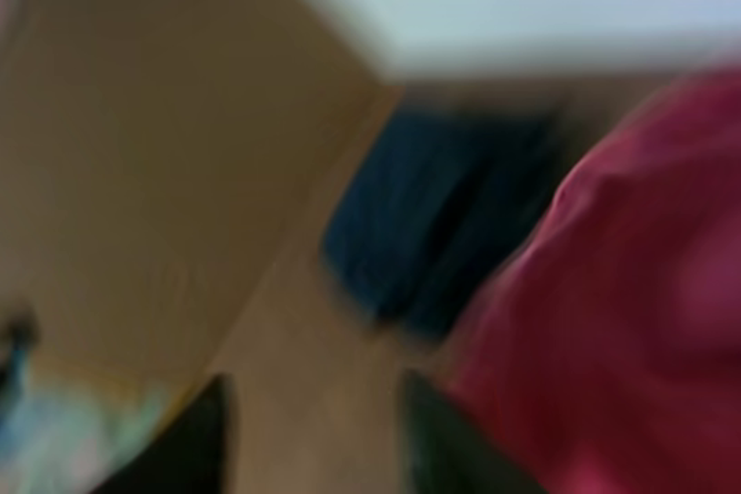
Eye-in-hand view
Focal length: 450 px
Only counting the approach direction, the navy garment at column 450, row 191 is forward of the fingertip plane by 0.34 m.
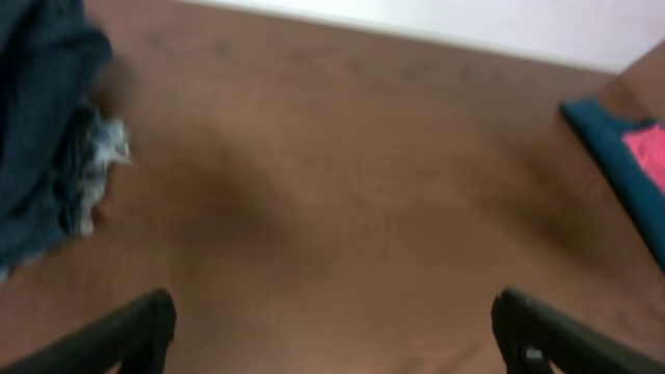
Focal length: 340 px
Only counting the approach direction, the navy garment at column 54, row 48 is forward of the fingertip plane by 0.22 m.
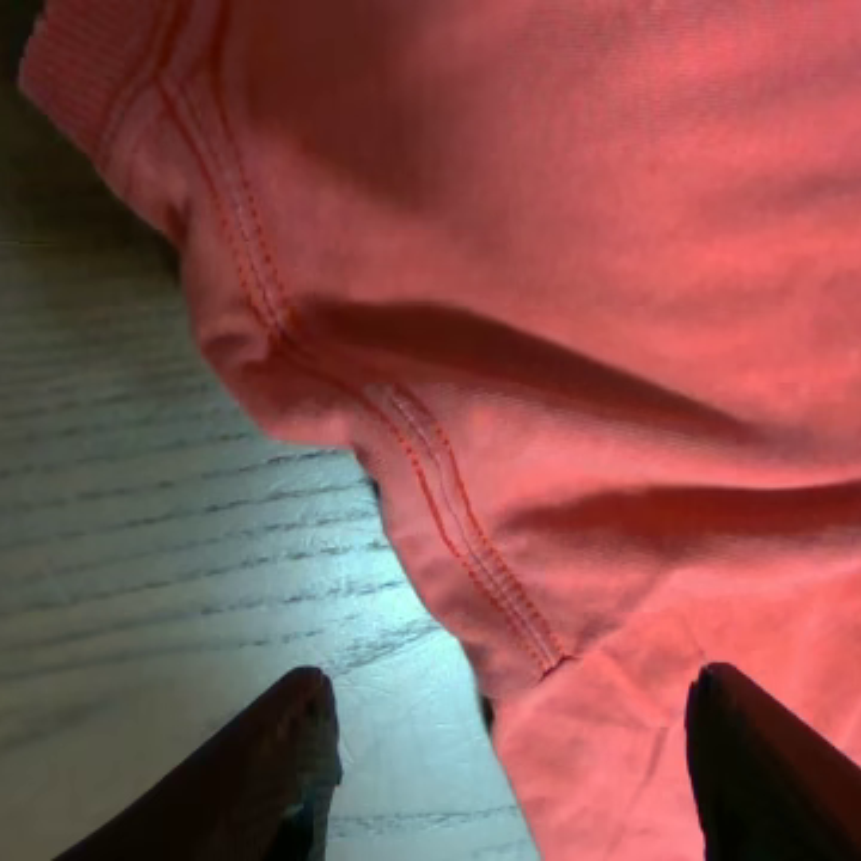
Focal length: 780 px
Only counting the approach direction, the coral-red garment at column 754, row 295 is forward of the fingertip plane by 0.10 m.
